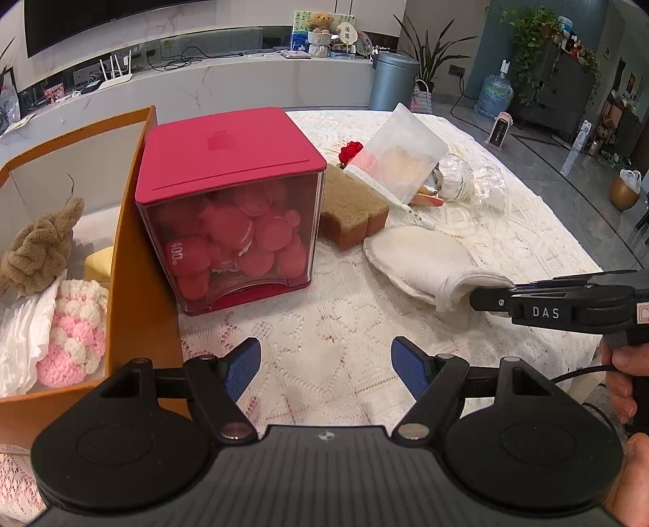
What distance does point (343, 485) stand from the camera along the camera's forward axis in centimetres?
4.7

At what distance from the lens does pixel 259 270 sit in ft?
0.754

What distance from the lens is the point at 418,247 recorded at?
0.280 meters

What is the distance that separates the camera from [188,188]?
15.3cm

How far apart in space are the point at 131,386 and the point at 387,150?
36.1 centimetres

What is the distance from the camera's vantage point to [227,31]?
1290mm

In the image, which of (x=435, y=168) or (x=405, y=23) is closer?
(x=435, y=168)

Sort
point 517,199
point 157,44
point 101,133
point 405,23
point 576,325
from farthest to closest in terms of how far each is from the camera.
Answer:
point 405,23 > point 157,44 > point 517,199 > point 101,133 > point 576,325

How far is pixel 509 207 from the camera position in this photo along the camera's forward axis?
39.8 centimetres

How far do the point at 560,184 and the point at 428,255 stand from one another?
2.013 m

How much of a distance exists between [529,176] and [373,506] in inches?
77.26

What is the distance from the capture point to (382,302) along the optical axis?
262mm

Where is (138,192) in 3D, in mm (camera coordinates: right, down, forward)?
(-108, -45, 146)

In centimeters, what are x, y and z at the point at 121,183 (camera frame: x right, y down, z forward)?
(-24.6, -10.5, 29.1)

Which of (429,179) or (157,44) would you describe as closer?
(429,179)

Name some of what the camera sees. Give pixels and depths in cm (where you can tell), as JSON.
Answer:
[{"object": "brown plush", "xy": [39, 251]}, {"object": "red box", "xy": [231, 202], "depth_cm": 17.9}, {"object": "orange bin", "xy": [134, 259], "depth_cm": 14.2}]

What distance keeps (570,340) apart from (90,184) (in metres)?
0.587

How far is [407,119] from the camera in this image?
0.362 meters
